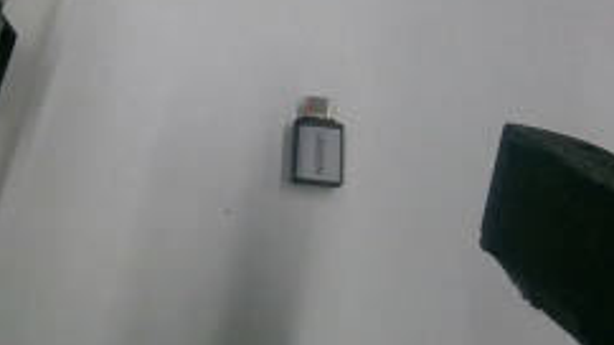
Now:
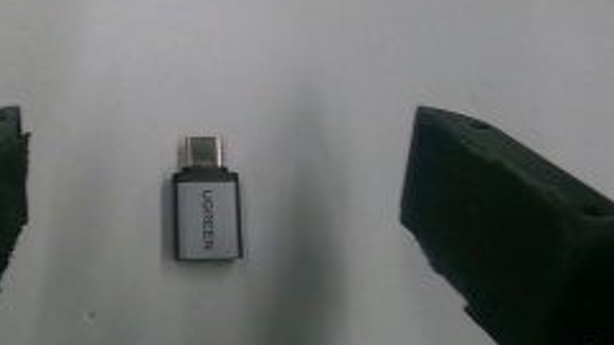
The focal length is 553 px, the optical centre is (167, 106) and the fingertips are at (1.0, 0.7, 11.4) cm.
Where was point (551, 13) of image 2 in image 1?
[602, 41]
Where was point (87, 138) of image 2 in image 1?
[232, 89]
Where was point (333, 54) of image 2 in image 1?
[421, 51]
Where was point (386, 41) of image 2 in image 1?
[463, 46]
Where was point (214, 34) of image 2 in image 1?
[331, 27]
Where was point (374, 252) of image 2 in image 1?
[441, 196]
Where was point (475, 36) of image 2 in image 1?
[536, 51]
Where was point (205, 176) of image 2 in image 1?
[319, 124]
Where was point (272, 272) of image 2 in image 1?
[363, 199]
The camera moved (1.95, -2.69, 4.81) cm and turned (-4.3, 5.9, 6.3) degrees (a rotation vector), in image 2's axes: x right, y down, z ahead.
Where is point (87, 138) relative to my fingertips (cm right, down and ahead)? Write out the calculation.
Same point in image 1: (232, 89)
Lens distortion: small
Without the rotation = (232, 89) rotated by (4.3, -5.9, -6.3) degrees = (171, 44)
Disparity in y = 44 - 138 = -94 px
Pixels from centre = 44 - 106 = -62 px
Depth = (focal length * move down - pixels from centre * move ahead) / disparity = (553 * (-2.69) - (-62) * 4.81) / (-94) = (-1487.57 - (-298.22)) / (-94) = -1189.35 / (-94) = 12.7 cm
Right of the camera = (x - centre x) * depth / focal length = (87 - 167) * 12.7 / 553 = -1.8 cm
Down from the camera = (y - centre y) * depth / focal length = (138 - 106) * 12.7 / 553 = 0.7 cm
From the fingertips = (right, down, depth) - fingertips = (-1.8, 0.7, 12.7) - (1.0, 0.7, 11.4) = (-2.8, 0.0, 1.3) cm
Would closing now pinch that exact spot? maybe
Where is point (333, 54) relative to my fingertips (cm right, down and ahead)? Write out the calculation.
Same point in image 1: (421, 51)
Lens distortion: small
Without the rotation = (421, 51) rotated by (4.3, -5.9, -6.3) degrees = (348, -12)
Disparity in y = -12 - 54 = -66 px
Pixels from centre = -12 - 106 = -118 px
Depth = (focal length * move down - pixels from centre * move ahead) / disparity = (553 * (-2.69) - (-118) * 4.81) / (-66) = (-1487.57 - (-567.58)) / (-66) = -919.99 / (-66) = 13.9 cm
Right of the camera = (x - centre x) * depth / focal length = (333 - 167) * 13.9 / 553 = 4.2 cm
Down from the camera = (y - centre y) * depth / focal length = (54 - 106) * 13.9 / 553 = -1.3 cm
From the fingertips = (right, down, depth) - fingertips = (4.2, -1.3, 13.9) - (1.0, 0.7, 11.4) = (3.2, -2.0, 2.5) cm
Would closing now pinch that exact spot? no
